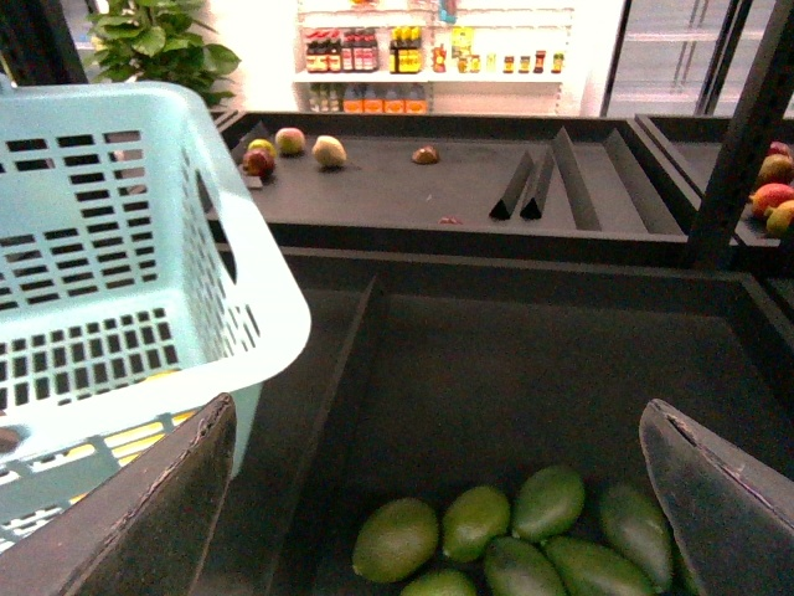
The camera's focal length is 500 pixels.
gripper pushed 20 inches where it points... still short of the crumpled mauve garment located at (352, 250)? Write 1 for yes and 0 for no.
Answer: I can't see the crumpled mauve garment here.
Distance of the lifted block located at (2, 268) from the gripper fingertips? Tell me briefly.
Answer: This photo doesn't show any lifted block.
